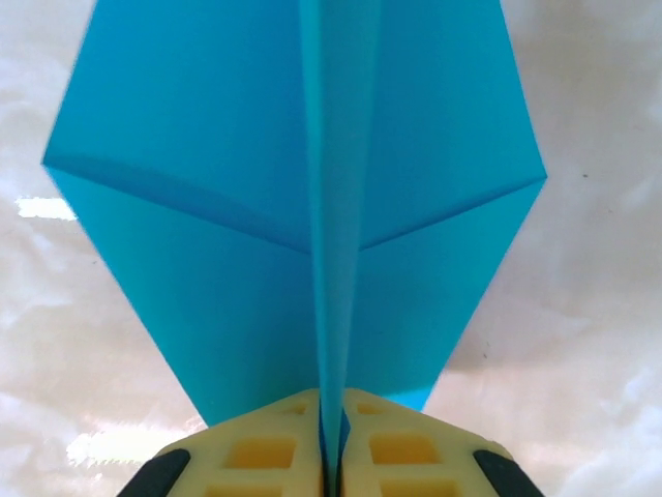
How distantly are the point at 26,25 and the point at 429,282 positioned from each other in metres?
0.103

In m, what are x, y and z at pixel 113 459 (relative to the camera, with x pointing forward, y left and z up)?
(0.107, 0.058, -0.055)

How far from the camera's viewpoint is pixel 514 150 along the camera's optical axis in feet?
0.297

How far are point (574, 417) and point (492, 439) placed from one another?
0.076ft

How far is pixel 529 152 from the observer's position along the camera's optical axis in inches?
3.60

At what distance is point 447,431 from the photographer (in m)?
0.069

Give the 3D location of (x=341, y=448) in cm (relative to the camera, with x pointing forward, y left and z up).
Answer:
(6.8, -0.2, -3.3)

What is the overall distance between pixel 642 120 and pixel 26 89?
0.456 ft

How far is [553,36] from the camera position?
8.9 centimetres

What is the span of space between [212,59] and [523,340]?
9.8 centimetres

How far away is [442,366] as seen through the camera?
0.334ft

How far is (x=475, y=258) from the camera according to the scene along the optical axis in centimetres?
9.6

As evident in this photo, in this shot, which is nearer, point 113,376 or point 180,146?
point 180,146

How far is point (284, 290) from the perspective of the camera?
89 mm

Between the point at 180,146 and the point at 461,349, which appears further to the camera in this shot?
the point at 461,349

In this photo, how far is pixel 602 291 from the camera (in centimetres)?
10.3

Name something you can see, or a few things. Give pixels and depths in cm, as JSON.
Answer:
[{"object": "paper plane", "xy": [260, 207], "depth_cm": 8.5}]
